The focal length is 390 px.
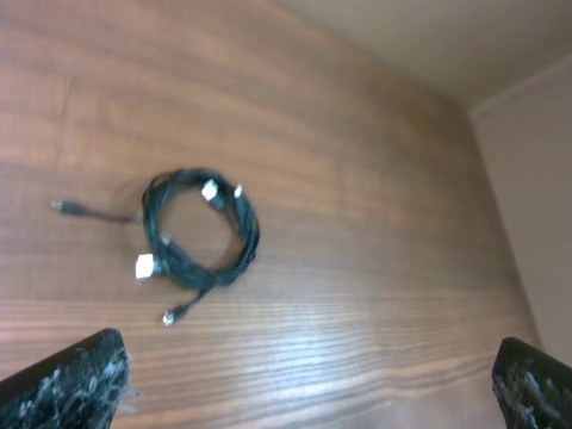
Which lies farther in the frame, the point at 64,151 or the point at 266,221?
the point at 266,221

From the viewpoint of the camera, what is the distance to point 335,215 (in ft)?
1.885

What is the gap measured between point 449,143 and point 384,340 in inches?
22.43

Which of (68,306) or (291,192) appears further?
(291,192)

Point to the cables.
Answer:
(250, 232)

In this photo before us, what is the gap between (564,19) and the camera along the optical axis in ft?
2.553

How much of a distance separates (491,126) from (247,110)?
0.784 meters

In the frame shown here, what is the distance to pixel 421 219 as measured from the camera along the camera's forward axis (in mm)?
712

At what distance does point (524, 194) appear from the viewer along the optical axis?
3.040 ft

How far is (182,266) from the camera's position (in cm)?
39.5

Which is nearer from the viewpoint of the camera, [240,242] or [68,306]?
[68,306]

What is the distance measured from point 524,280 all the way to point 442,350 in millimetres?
442

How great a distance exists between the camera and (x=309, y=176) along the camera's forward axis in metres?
0.569

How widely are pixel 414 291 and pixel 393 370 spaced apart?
14.2 cm

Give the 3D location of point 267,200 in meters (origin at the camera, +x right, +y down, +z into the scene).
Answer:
(-0.023, -0.018, 0.506)

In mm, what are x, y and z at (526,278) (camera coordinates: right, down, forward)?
(589, 157, 902)

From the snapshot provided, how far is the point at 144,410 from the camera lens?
34.2 cm

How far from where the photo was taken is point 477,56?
86.6cm
